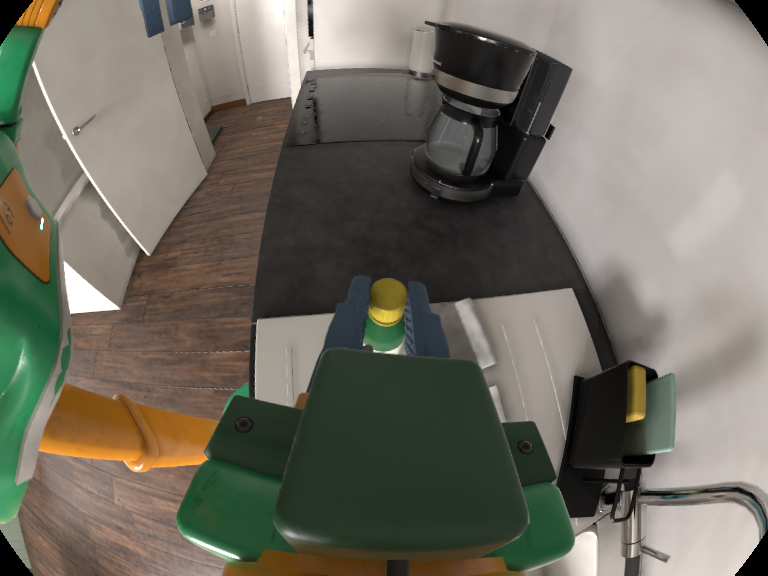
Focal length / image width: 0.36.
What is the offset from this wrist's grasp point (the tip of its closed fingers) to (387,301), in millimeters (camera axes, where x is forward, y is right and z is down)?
(-19, -1, 6)

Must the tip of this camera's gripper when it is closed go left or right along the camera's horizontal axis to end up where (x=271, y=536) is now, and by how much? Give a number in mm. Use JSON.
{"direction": "left", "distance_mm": 22}

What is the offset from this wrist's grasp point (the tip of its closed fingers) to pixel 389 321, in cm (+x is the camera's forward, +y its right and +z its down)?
(-0.9, 0.1, 1.8)

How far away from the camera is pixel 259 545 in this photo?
0.091 feet

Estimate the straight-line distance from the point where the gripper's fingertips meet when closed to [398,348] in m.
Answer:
0.052

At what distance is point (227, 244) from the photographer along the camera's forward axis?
1.521m

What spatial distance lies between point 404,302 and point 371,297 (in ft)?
0.060

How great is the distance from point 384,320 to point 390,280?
0.023 meters

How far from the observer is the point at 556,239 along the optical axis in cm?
48.0

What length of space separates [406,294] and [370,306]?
0.022m

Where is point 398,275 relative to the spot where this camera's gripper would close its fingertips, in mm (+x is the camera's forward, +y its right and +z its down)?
(238, 19, -20)

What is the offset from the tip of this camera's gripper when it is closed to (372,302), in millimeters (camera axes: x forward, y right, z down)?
(-19, -9, 6)

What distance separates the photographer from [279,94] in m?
2.643

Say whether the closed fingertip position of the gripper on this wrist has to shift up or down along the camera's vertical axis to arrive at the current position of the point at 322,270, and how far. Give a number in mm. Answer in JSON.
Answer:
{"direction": "up", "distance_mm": 28}

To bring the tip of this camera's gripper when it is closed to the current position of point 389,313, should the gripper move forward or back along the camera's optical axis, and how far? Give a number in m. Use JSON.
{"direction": "back", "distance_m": 0.020}

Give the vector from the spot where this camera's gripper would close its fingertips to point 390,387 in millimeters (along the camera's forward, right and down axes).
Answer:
(-127, -1, 14)

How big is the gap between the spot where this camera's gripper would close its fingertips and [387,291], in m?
0.016

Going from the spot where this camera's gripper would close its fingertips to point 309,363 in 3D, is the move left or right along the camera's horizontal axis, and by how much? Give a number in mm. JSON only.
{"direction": "left", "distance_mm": 96}

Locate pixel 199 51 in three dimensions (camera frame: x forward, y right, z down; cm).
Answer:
(179.3, -215.0, -275.6)

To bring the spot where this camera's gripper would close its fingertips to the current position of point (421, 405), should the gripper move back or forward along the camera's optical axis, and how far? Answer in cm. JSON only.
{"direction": "back", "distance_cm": 13.0}
